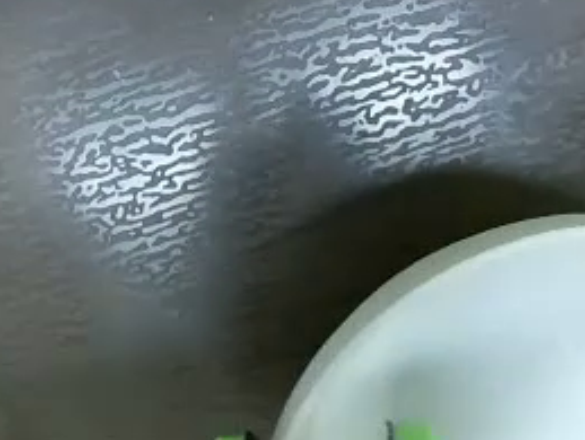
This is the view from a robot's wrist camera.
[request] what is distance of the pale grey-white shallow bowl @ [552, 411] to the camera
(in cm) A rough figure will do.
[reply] 16 cm
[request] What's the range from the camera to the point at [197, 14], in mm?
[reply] 160 mm
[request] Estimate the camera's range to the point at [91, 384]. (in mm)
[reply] 178 mm
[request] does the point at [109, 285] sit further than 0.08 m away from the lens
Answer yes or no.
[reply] yes
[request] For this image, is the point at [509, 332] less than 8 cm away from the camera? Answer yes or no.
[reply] no
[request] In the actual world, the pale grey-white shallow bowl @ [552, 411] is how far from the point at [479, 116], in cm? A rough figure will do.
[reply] 7 cm
